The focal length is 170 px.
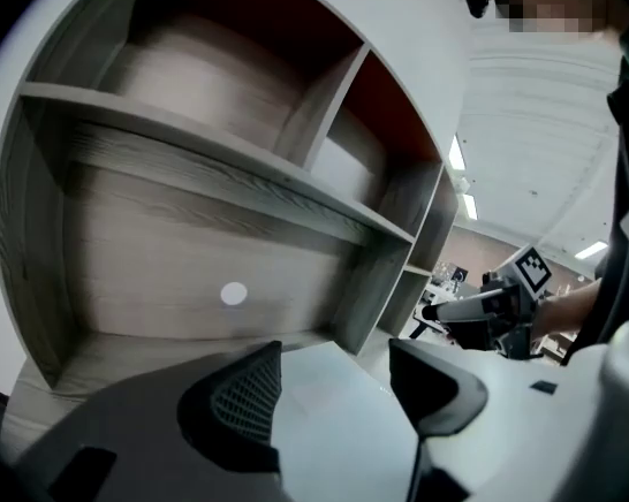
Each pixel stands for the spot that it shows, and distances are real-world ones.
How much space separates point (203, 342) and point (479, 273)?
17.416 ft

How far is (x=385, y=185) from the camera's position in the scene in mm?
440

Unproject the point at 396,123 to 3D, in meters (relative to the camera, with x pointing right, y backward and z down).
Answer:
(0.160, -0.286, -0.261)

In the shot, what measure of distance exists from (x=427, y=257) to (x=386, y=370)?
0.402m

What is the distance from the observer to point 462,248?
3685 millimetres

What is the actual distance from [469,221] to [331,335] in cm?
521.7

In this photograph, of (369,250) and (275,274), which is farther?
(369,250)

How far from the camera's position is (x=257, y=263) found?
1.076ft

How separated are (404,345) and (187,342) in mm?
384

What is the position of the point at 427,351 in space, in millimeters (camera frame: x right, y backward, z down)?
(62, -76, 57)

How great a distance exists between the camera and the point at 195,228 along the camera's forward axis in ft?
0.819

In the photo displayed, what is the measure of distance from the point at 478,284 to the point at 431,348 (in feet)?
17.053

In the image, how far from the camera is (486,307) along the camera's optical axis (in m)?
0.147

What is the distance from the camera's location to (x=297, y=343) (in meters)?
0.407

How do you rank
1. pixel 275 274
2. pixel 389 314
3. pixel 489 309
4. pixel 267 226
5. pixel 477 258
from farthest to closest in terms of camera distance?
1. pixel 477 258
2. pixel 389 314
3. pixel 275 274
4. pixel 267 226
5. pixel 489 309

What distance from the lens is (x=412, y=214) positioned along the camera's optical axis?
1.217ft

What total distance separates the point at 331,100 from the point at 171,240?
29.1 centimetres

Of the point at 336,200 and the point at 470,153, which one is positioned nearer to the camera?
the point at 336,200

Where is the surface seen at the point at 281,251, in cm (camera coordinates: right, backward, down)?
(-6.6, -34.8, 0.1)

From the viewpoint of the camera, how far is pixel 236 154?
150 millimetres

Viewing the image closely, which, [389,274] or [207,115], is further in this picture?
[389,274]

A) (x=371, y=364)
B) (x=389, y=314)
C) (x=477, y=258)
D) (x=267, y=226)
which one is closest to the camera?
(x=267, y=226)

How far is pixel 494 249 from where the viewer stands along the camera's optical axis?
3075 millimetres
